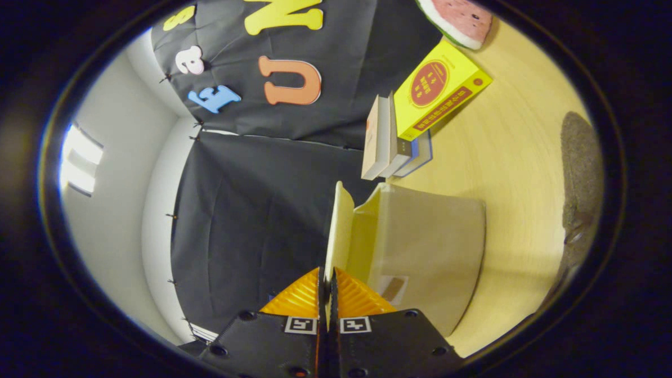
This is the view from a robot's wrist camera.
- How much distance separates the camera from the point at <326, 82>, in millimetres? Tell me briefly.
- The camera is separated from the point at <326, 82> by 674mm.
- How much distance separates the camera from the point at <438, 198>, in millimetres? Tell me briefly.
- The camera is separated from the point at <438, 198> by 177mm.
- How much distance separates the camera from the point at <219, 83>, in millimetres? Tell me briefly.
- The camera is separated from the point at <219, 83> by 719mm.
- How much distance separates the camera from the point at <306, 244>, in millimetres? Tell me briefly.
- The camera is separated from the point at <306, 244> by 1029mm.
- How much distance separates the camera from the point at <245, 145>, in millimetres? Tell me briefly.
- The camera is separated from the point at <245, 145> by 1163mm.
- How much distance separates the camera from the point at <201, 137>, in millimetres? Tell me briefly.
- The camera is separated from the point at <201, 137> by 1181mm.
